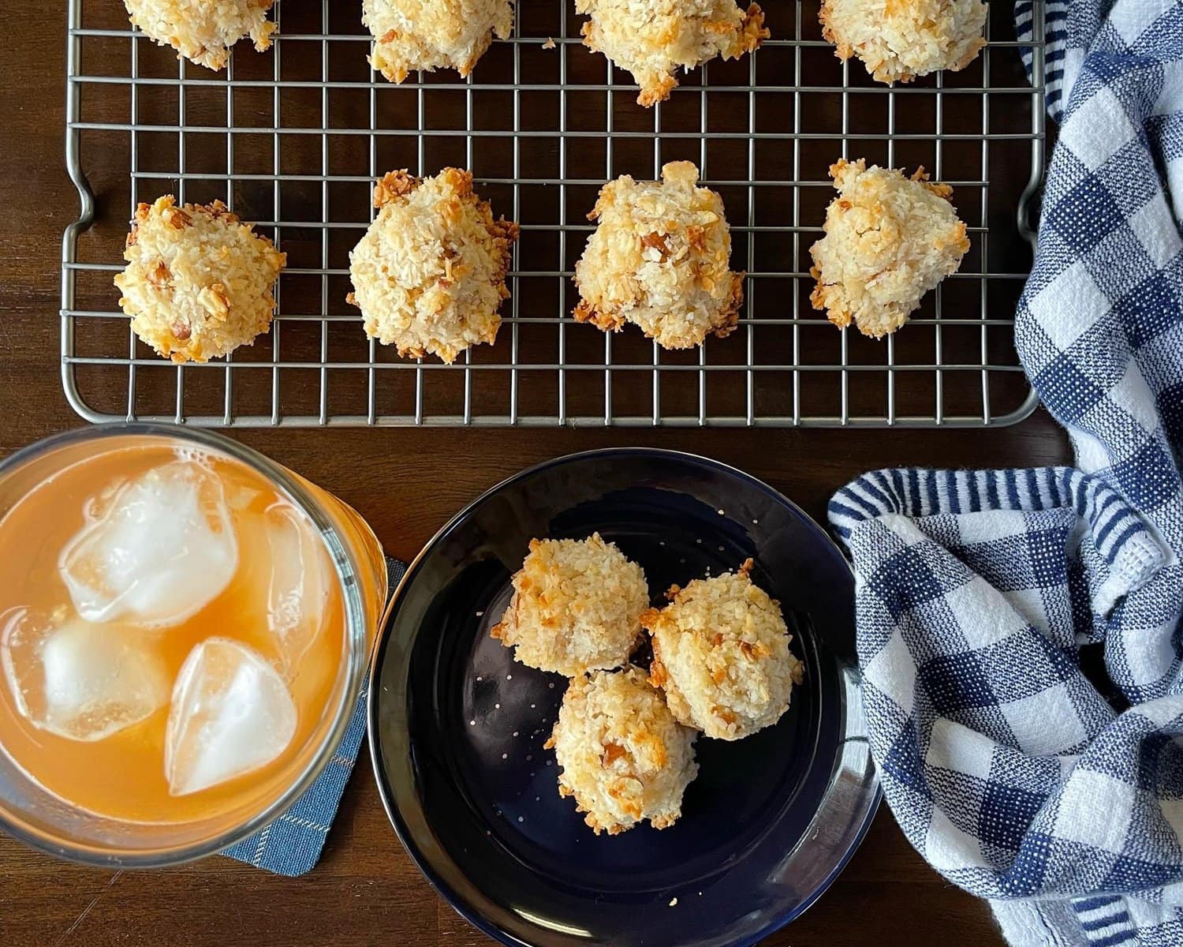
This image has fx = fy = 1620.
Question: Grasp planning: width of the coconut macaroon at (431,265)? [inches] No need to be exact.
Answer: 2 in

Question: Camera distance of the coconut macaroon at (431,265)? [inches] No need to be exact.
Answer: 16 in

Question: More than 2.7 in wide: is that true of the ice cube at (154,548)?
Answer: No

